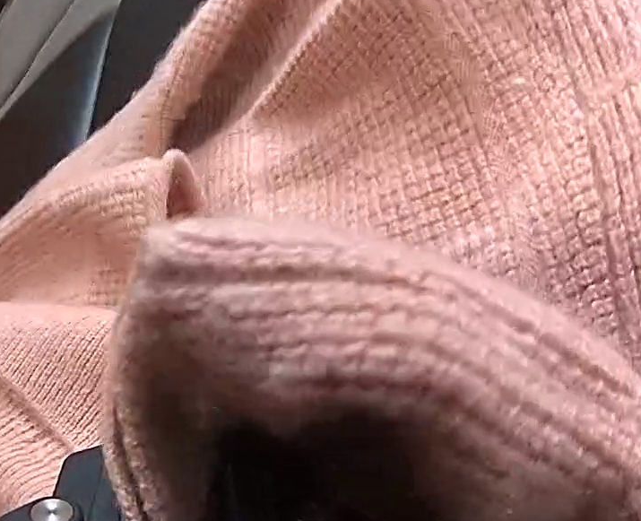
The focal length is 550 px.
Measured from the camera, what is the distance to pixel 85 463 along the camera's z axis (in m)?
0.085

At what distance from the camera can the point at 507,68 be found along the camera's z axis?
0.102 meters

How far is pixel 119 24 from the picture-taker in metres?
0.320

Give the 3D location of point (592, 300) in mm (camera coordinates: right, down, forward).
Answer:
(47, 7, 86)

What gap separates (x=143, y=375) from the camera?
0.228 ft

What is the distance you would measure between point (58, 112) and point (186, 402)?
0.326 meters

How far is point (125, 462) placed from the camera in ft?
0.233

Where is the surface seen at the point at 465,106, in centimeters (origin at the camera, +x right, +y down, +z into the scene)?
(3.1, -3.0, 10.8)

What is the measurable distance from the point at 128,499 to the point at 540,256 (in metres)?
0.077

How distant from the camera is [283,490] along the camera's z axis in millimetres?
82

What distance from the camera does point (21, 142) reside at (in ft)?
1.222

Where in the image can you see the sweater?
(453,189)

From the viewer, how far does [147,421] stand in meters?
0.071
